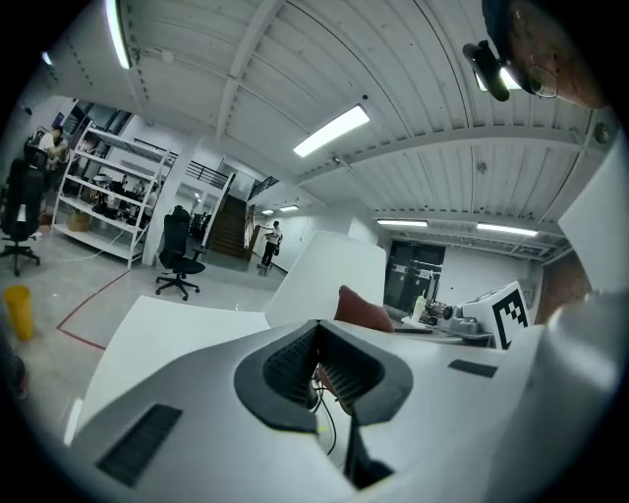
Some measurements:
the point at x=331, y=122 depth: 126 cm
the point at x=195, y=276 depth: 228 cm
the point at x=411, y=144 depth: 140 cm
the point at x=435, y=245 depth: 351 cm
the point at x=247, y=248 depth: 480 cm
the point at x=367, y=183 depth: 281 cm
